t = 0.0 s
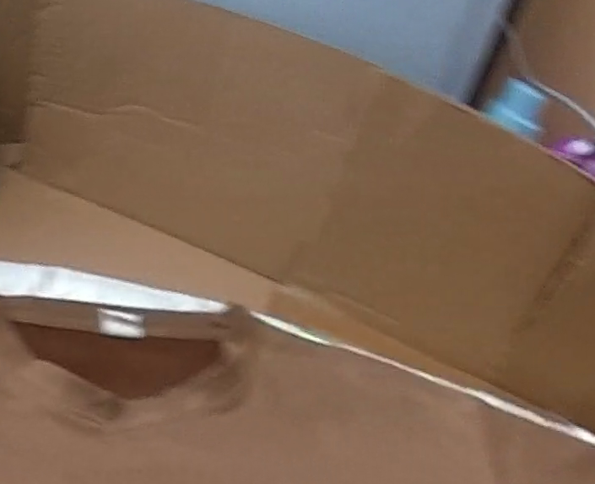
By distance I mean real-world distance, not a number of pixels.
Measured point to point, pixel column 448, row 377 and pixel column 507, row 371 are 2.4 inches apart.
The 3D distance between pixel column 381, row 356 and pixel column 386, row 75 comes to 9.5 inches.
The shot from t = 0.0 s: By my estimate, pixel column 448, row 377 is 21.8 inches from the camera.
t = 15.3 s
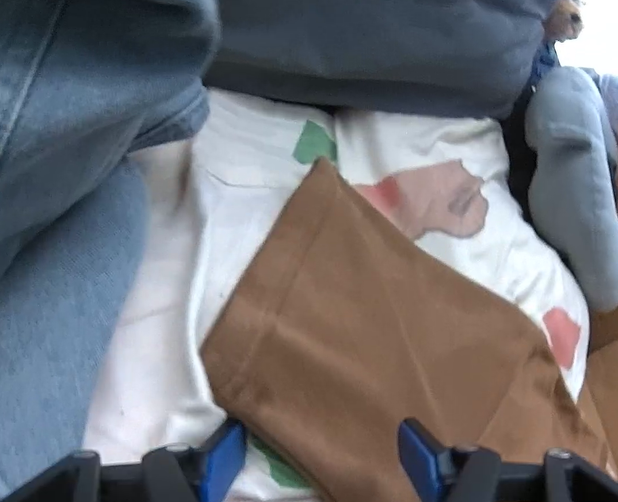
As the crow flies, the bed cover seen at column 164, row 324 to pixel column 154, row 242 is 1.7 inches.
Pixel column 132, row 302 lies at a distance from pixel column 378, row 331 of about 5.0 inches.
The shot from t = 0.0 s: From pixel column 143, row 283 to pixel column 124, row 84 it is 7.2 inches.
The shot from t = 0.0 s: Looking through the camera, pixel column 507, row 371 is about 21.9 inches away.
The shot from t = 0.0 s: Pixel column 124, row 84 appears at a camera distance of 21.3 inches.
